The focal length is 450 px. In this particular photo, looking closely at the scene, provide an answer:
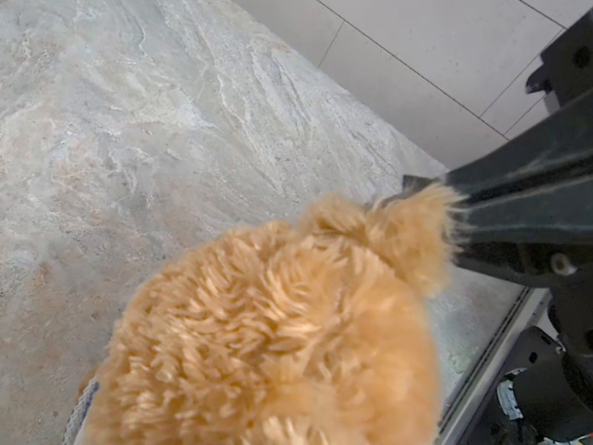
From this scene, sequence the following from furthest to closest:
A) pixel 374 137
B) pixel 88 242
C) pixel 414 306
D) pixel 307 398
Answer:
pixel 374 137, pixel 88 242, pixel 414 306, pixel 307 398

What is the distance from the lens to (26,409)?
0.939 ft

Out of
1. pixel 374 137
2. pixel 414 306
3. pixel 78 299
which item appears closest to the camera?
pixel 414 306

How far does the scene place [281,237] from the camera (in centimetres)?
13.9

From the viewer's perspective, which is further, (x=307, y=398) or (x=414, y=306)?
(x=414, y=306)

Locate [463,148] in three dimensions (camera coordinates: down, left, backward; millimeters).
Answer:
(-95, -222, -792)

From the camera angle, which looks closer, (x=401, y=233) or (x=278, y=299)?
(x=278, y=299)

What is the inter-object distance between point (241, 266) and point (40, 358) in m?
0.276

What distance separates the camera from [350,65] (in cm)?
82.1

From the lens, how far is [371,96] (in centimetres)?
82.4

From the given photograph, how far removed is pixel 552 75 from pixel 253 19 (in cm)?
65.8

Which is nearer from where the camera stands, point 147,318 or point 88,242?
point 147,318

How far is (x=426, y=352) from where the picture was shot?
4.99 inches

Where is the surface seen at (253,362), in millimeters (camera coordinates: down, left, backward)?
(31, 10, -106)

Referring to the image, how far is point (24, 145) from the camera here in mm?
427

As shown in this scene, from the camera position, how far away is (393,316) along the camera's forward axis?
0.125m

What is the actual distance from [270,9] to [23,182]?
1.906 feet

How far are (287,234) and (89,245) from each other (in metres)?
0.318

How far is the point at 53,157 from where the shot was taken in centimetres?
43.5

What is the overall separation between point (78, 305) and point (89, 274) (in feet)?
0.104

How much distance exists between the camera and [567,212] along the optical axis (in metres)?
0.146

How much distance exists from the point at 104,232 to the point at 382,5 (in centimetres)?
54.7

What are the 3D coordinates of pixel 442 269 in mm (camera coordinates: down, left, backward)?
(13, -36, -143)
